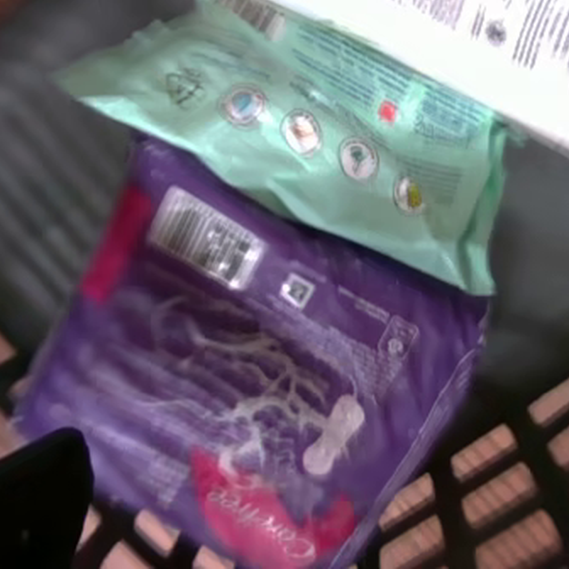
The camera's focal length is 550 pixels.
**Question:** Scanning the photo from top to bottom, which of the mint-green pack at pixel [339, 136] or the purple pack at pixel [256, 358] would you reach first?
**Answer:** The mint-green pack.

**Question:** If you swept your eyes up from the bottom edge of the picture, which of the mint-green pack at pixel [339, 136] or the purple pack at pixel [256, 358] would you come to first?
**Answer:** The purple pack.

